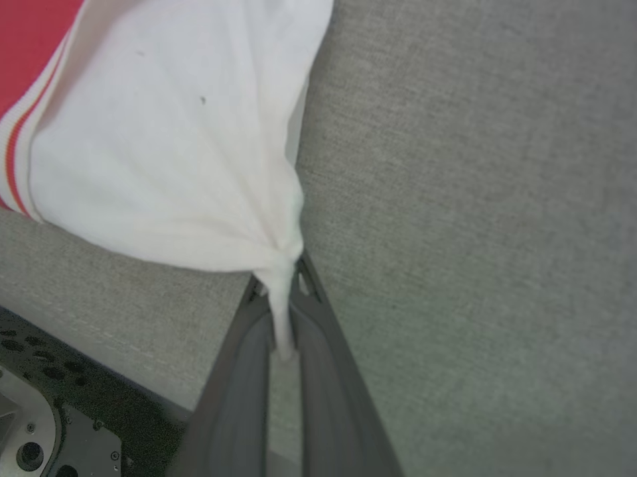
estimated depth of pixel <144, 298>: 5 in
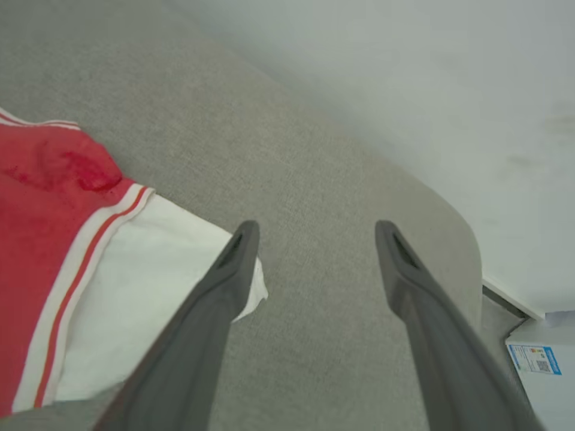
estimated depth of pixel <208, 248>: 9 in
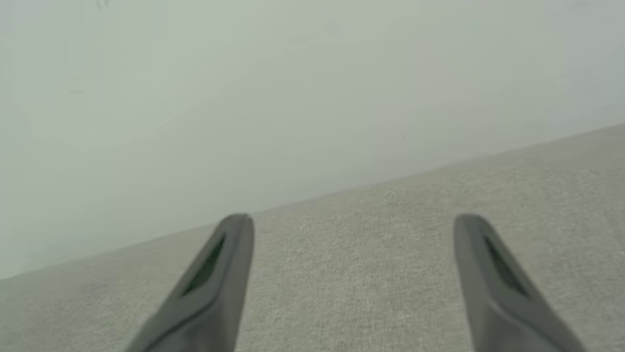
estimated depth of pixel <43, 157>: 31 in
